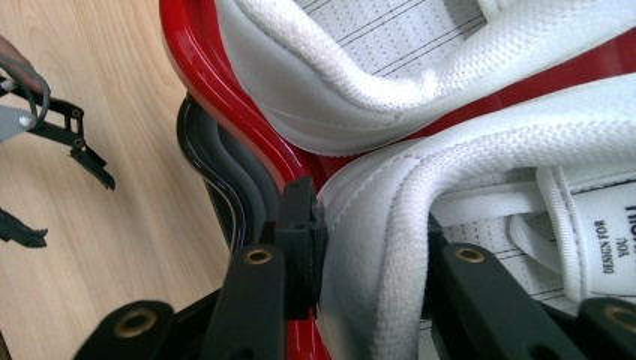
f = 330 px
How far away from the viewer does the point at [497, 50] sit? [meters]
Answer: About 0.108 meters.
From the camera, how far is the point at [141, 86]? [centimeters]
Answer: About 42.4 centimeters.
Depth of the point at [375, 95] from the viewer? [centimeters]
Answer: About 9.3 centimeters.
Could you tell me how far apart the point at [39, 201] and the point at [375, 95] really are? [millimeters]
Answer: About 439 millimeters.
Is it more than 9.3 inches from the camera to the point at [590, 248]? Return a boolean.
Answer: False
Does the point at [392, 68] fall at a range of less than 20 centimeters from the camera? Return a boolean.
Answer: True
